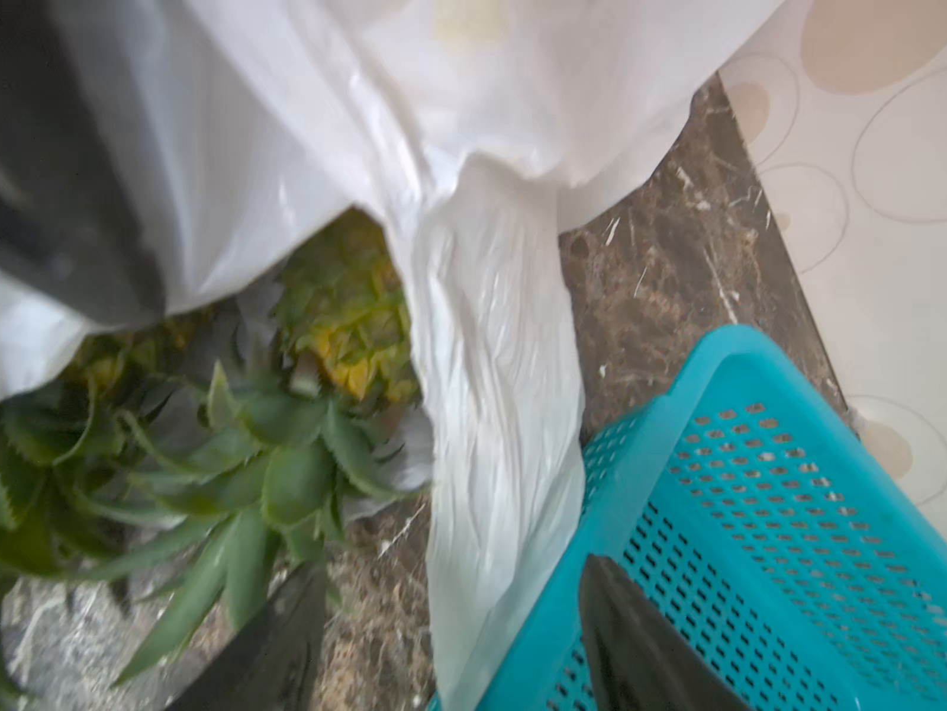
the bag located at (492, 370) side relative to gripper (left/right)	right
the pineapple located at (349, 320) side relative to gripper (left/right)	left
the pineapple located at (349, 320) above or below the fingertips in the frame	above
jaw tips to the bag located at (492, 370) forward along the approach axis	5.2 centimeters
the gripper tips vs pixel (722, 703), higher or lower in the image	higher
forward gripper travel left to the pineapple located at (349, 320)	7.2 centimeters
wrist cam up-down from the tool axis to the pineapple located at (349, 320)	3.3 centimeters up
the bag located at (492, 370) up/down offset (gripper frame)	2.5 centimeters up
